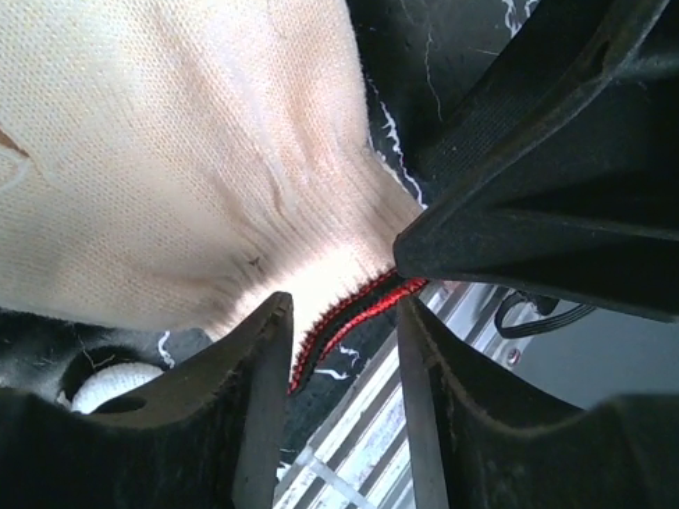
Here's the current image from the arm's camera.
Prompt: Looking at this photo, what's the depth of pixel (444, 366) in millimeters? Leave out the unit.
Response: 92

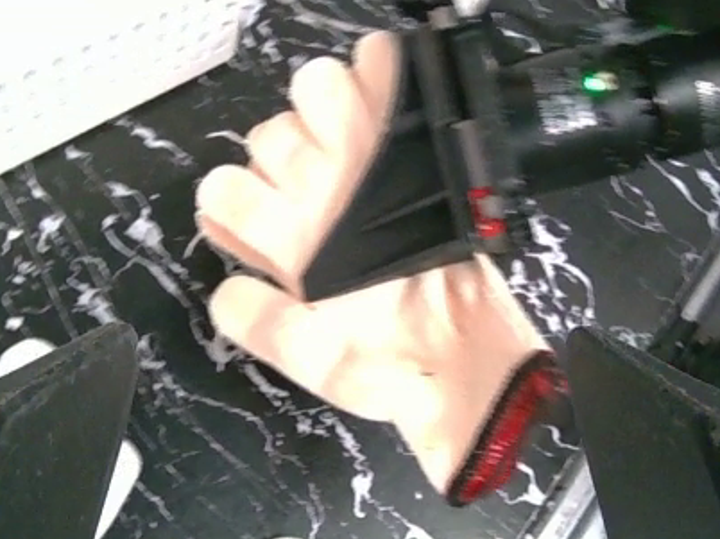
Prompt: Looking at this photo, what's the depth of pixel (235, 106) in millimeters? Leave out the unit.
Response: 431

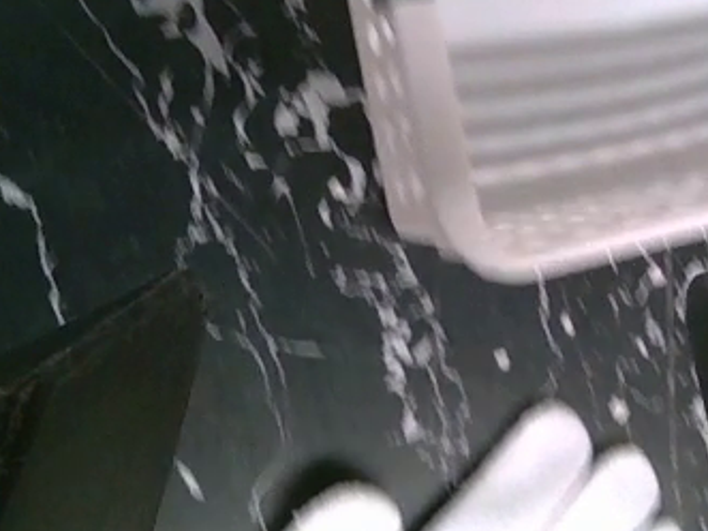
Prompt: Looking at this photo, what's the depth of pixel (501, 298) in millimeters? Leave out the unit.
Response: 276

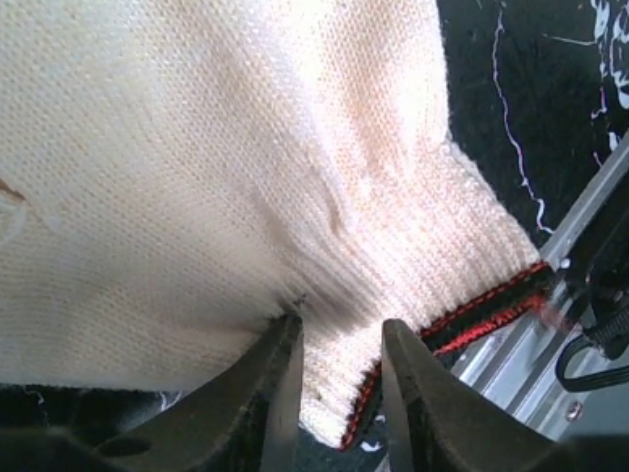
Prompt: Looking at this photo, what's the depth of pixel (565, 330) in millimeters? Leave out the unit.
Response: 261

